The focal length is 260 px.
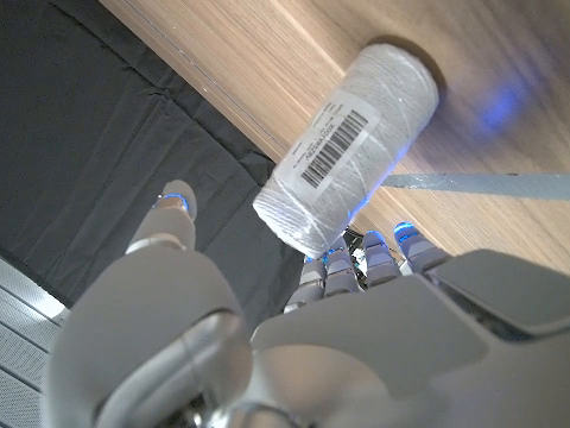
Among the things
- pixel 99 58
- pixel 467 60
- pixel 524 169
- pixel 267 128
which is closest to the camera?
pixel 467 60

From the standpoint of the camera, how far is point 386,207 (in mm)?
366

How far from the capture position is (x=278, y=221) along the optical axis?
0.13m

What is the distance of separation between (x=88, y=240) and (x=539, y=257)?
3.602 ft

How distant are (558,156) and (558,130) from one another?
15 mm

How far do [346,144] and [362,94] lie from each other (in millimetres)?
23

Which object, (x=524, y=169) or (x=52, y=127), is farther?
(x=52, y=127)

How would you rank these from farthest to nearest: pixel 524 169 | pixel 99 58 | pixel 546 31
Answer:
pixel 99 58 → pixel 524 169 → pixel 546 31

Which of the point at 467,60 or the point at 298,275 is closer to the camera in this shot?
the point at 467,60

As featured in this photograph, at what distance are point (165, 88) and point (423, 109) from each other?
862 mm

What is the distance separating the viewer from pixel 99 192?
849mm

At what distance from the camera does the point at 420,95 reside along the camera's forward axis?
5.12 inches

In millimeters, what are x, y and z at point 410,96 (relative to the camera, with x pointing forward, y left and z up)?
(128, -57, 49)

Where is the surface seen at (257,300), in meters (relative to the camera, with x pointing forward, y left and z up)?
(0.927, 0.103, -0.285)

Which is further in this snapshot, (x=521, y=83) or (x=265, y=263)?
(x=265, y=263)

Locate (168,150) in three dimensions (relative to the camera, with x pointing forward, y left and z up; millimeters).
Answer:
(842, 384, 190)

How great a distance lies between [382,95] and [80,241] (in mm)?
1072

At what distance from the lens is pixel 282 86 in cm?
28.0

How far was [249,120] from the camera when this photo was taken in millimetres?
550

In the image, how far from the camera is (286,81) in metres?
0.26

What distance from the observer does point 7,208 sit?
839mm

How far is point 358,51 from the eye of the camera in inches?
6.22

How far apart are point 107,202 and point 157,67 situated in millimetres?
437
